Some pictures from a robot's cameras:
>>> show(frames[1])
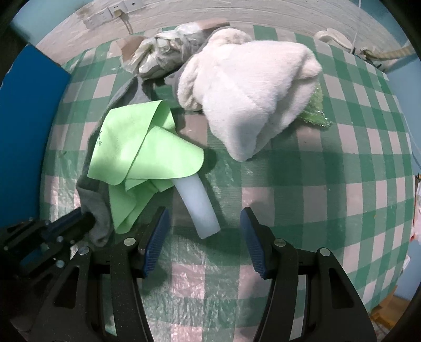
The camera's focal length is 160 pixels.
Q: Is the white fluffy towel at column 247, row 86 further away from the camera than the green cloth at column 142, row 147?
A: No
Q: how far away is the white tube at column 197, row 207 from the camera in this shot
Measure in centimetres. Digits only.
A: 12.5
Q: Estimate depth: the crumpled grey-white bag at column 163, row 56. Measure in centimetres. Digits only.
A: 12.3
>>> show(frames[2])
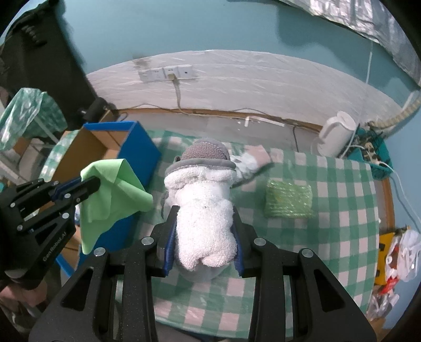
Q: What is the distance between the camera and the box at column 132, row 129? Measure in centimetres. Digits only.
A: 26.5
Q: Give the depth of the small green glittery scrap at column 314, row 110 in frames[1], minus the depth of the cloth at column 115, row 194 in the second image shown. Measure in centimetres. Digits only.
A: -5.1
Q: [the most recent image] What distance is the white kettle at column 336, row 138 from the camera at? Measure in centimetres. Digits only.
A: 57.9
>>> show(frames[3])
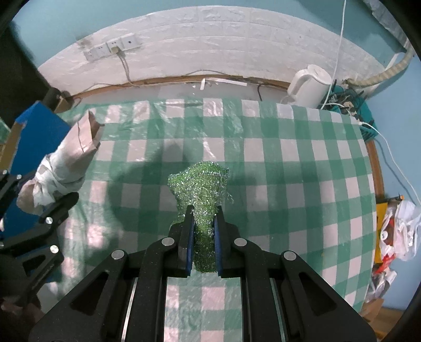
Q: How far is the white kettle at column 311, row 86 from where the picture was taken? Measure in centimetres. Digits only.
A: 47.9
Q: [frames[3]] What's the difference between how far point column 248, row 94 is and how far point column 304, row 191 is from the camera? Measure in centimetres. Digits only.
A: 51.6
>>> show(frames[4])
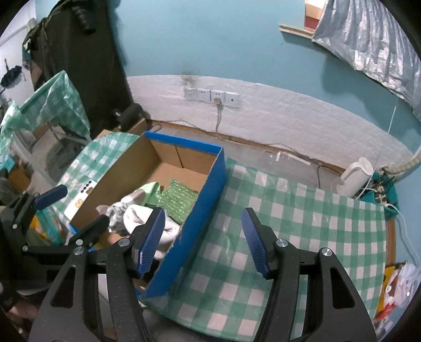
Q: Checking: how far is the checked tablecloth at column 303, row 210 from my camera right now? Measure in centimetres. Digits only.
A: 34.7
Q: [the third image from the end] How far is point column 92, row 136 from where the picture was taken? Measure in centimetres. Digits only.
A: 38.1
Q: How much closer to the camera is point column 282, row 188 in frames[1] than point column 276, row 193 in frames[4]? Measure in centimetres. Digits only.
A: 24.4
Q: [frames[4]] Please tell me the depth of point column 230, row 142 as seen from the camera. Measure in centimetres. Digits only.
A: 104.4
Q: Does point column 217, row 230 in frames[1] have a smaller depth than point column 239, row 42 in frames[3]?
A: Yes
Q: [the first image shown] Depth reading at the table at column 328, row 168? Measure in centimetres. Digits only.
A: 13.1
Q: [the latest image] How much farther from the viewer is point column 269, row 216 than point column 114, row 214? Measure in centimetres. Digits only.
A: 7.5
